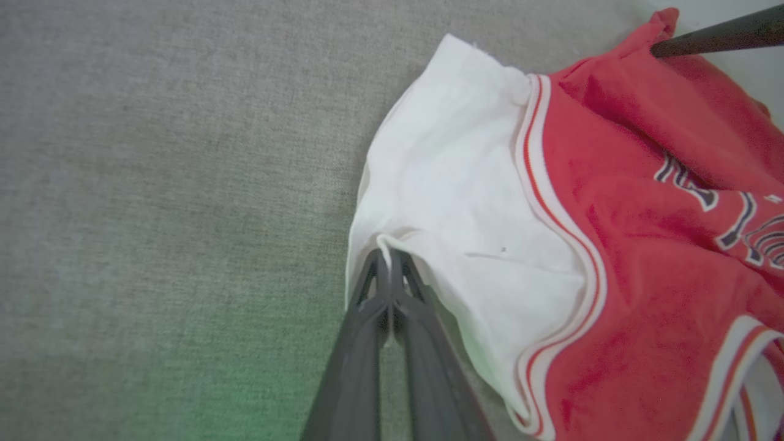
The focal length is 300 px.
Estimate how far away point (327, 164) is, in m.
0.122
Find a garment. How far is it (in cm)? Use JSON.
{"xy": [603, 262], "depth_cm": 13.4}
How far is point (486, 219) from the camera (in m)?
0.131
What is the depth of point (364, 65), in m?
0.143
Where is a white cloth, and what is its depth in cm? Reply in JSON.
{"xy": [442, 206], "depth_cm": 12.7}
